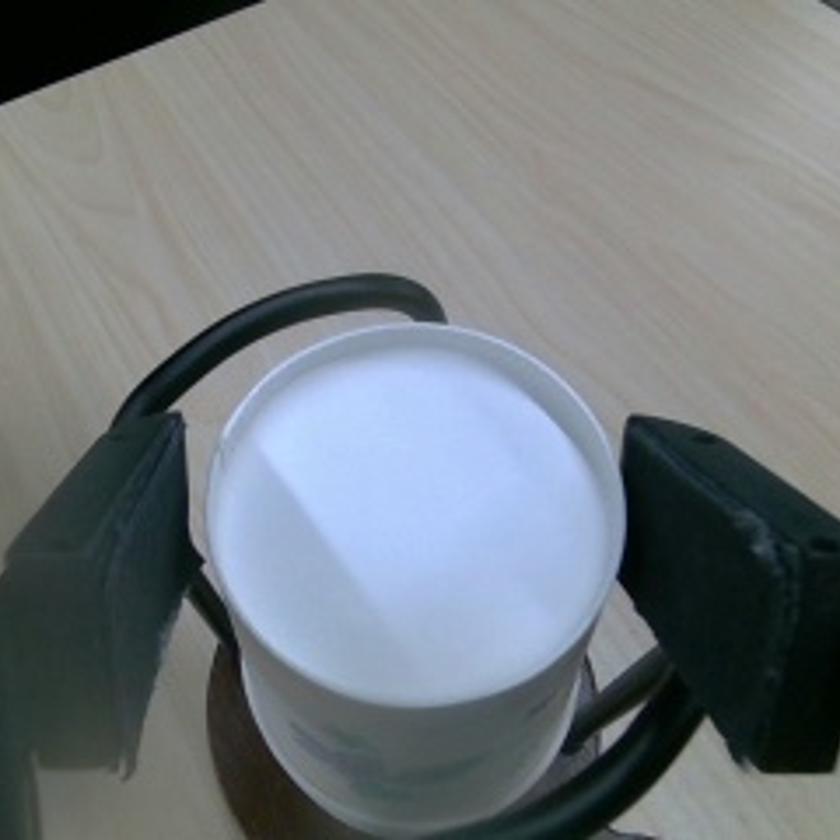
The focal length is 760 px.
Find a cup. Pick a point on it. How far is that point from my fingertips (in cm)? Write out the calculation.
Where the fingertips would meet: pixel (394, 463), depth ≈ 11.2 cm
Cup: pixel (414, 495), depth ≈ 8.5 cm
Ahead = object depth - fingertip depth = 8.5 - 11.2 = -2.7 cm
Right of the fingertips ≈ 0.0 cm
Down from the fingertips ≈ 0.2 cm
Distance = sqrt(ahead^2 + right^2 + down^2) = sqrt((-2.7)^2 + 0.0^2 + 0.2^2) = 2.7 cm
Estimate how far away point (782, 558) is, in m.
0.07
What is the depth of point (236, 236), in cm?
32.2
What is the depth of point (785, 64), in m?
0.35
